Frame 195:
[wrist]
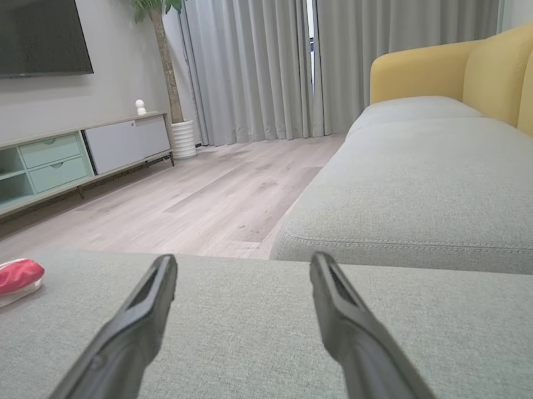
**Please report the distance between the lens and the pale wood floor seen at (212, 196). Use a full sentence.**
The camera's distance to the pale wood floor seen at (212, 196) comes out to 6.4 feet.

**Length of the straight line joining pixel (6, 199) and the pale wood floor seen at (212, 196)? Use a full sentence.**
A string stretched from pixel (6, 199) to the pale wood floor seen at (212, 196) would measure 4.0 feet.

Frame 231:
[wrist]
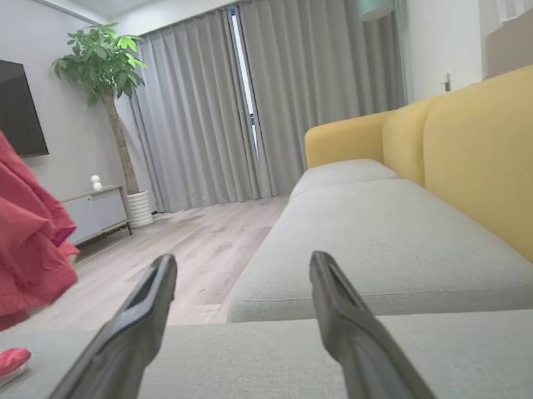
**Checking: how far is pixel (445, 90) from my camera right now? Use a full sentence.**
Measured from the camera, pixel (445, 90) is 7.0 feet away.

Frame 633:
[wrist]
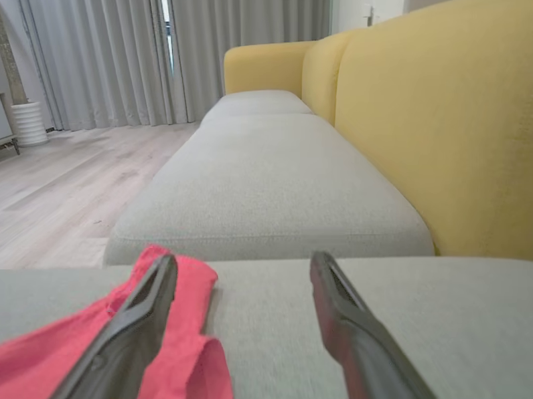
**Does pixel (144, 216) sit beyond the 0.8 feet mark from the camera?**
Yes

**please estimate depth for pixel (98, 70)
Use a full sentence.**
The depth of pixel (98, 70) is 10.9 feet.

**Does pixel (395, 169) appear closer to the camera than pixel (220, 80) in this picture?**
Yes

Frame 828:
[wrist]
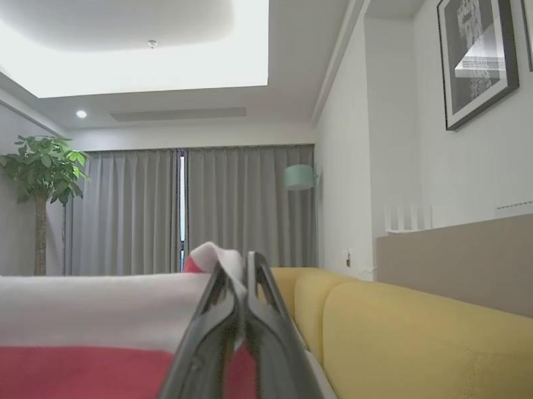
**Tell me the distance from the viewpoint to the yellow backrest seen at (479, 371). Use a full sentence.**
The image puts the yellow backrest seen at (479, 371) at a depth of 1.6 feet.

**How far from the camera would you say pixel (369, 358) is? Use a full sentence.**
By my estimate, pixel (369, 358) is 2.7 feet from the camera.

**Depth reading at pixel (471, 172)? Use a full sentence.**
The distance between the lens and pixel (471, 172) is 4.6 feet.

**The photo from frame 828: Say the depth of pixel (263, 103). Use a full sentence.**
The camera is separated from pixel (263, 103) by 11.4 feet.

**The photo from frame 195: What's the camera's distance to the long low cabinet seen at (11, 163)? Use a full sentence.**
Along the camera's viewing axis, the long low cabinet seen at (11, 163) is 6.0 feet out.

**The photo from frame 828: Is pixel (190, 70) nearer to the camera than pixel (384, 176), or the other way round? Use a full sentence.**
Depth-wise, of pixel (384, 176) and pixel (190, 70), the nearer is pixel (384, 176).

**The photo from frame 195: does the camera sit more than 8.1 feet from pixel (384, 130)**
No

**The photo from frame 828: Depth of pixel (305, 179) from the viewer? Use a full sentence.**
Relative to the camera, pixel (305, 179) sits at a depth of 10.6 feet.

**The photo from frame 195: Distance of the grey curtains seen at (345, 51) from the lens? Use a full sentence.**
The depth of the grey curtains seen at (345, 51) is 10.8 feet.

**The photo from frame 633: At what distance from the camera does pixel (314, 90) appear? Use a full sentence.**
From where the picture was taken, pixel (314, 90) is about 6.2 feet away.

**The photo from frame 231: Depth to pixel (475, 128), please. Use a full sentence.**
In camera coordinates, pixel (475, 128) has a depth of 3.0 feet.

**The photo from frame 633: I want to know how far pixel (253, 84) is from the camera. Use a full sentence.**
Relative to the camera, pixel (253, 84) sits at a depth of 8.5 feet.

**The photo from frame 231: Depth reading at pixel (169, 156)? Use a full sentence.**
Measured from the camera, pixel (169, 156) is 12.9 feet away.

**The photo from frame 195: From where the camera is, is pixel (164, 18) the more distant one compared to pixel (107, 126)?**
Yes

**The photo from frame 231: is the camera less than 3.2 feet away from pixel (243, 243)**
No

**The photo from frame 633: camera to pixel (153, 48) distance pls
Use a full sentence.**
Pixel (153, 48) is at a depth of 10.7 feet.

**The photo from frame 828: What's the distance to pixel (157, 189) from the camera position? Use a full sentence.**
The estimated depth of pixel (157, 189) from the camera is 12.3 feet.

